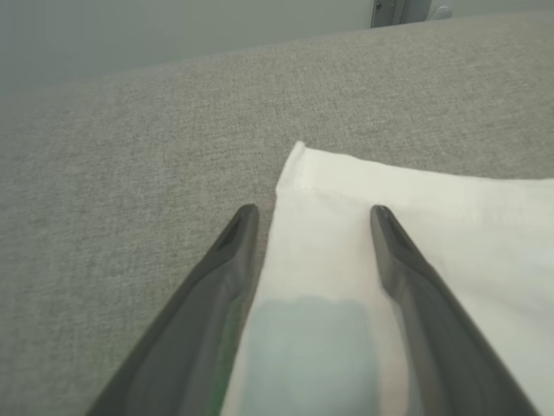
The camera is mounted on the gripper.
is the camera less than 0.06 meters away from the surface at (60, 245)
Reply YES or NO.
NO
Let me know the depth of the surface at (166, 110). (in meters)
0.141 meters
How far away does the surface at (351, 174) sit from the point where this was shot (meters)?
0.109 meters
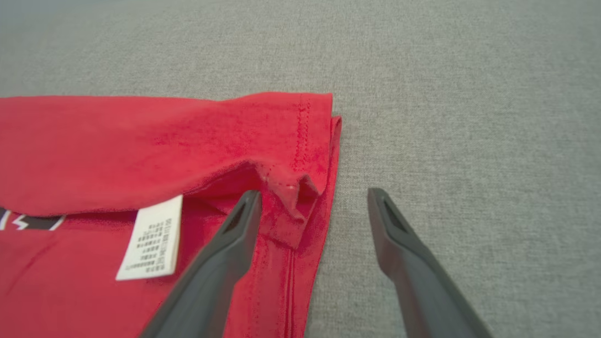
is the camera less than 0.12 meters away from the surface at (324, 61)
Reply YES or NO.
NO
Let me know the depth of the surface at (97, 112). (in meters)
0.180 meters
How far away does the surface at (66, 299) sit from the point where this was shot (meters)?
0.120 meters
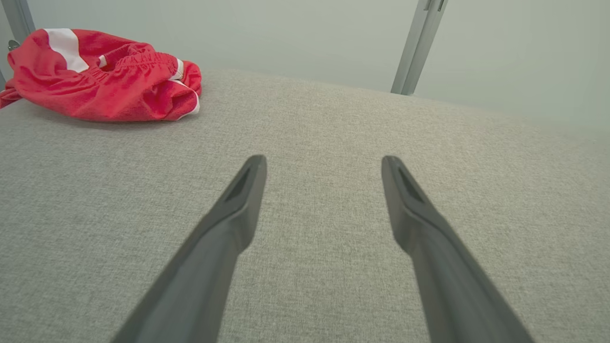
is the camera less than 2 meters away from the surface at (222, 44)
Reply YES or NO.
YES
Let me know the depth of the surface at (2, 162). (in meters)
0.240 meters
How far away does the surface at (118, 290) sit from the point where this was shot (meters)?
0.179 meters
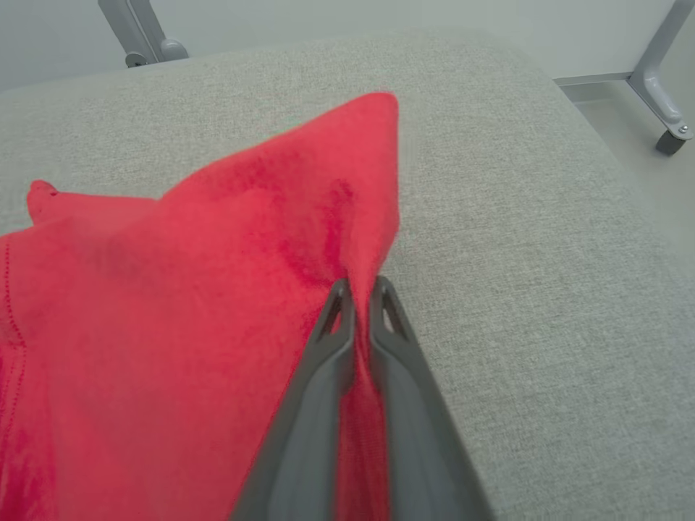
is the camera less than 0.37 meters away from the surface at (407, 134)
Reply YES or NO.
YES
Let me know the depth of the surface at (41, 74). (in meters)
0.586 meters
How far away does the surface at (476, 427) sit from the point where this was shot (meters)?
0.161 meters
